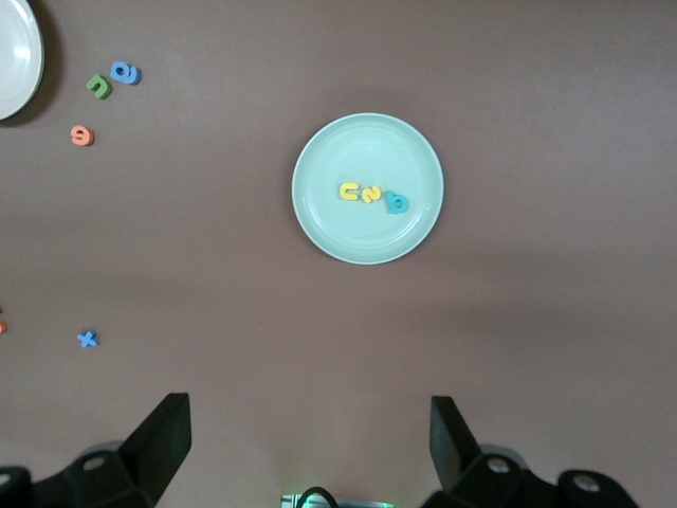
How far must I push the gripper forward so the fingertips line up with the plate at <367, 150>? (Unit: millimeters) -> 403 mm.
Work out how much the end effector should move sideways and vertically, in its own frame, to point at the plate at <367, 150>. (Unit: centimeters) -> 5.0 cm right, 15.4 cm up.
